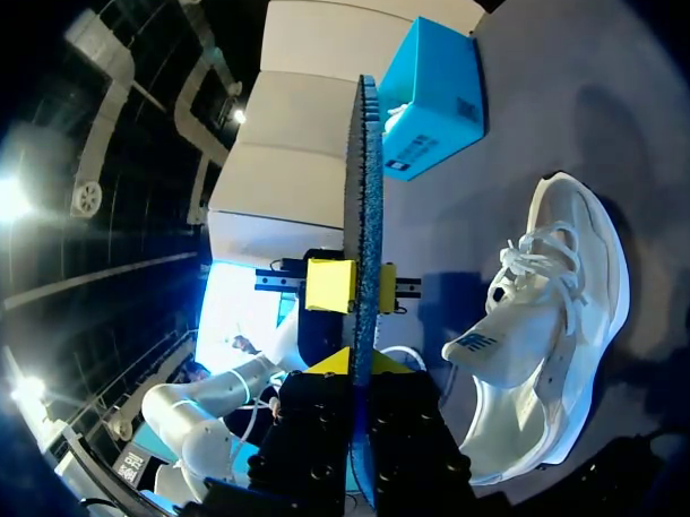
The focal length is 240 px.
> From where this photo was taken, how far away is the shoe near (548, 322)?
10.5 centimeters
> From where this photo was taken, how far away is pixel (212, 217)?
167.0 centimeters
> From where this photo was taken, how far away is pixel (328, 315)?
19.6 centimeters
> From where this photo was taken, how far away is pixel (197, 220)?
484.6 centimeters
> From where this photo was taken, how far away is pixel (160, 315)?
402.7 centimeters
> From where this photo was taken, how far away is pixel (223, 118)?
441.1 centimeters
